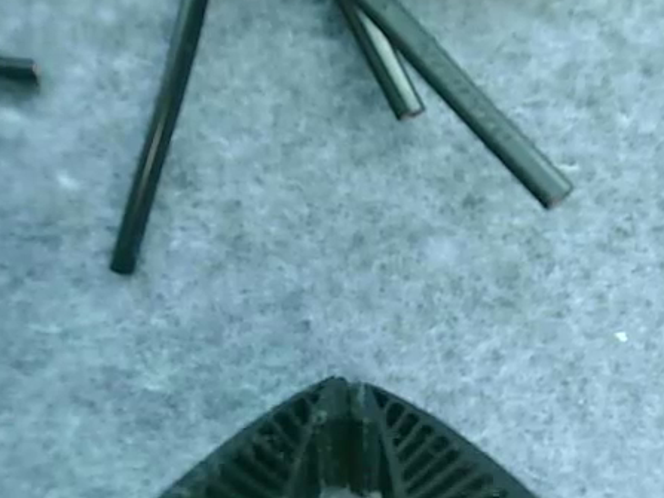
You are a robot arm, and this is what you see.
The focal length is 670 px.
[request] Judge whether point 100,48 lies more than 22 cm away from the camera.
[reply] no
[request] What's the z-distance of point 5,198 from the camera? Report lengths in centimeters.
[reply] approximately 12 cm
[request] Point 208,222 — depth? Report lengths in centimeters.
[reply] approximately 12 cm
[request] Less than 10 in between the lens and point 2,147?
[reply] yes
